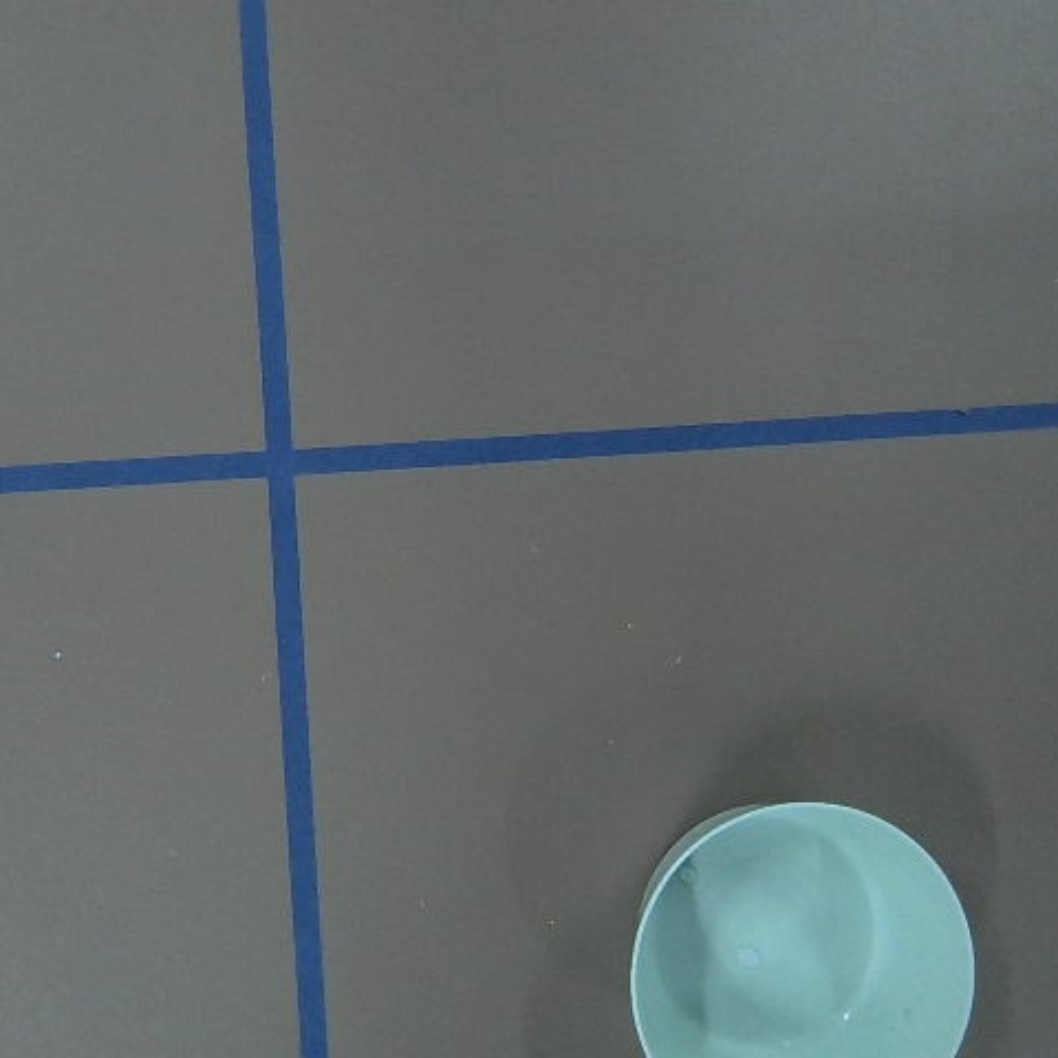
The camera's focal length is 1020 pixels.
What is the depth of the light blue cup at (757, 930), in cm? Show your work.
Real size ≈ 11.9 cm
Opposite edges: (638, 930), (968, 930)
Size in the image = 968 − 638 = 330 px
Distance from the camera = focal length × real size ÷ size in the image = 1020 × 11.9 ÷ 330 = 36.8 cm
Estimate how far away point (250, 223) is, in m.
0.39
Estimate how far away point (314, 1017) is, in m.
0.39
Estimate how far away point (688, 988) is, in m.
0.40
